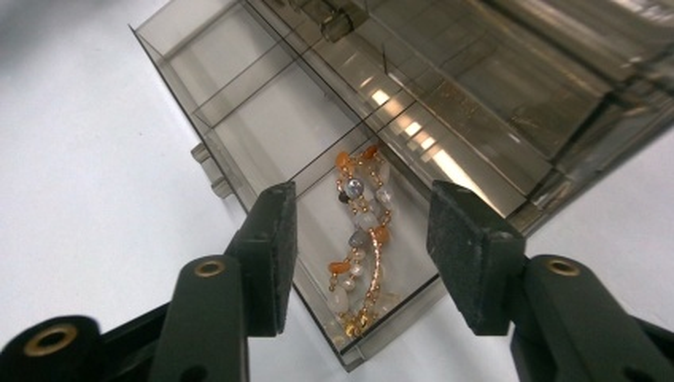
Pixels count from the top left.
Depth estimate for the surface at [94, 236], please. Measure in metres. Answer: ~0.198 metres
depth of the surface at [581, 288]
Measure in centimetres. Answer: ~6.1 centimetres
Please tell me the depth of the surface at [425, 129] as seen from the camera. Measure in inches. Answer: ~6.6 inches
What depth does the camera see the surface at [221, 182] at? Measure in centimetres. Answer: ~16.7 centimetres
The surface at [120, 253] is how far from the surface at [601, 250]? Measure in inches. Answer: ~9.1 inches
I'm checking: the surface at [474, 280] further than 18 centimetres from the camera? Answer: no
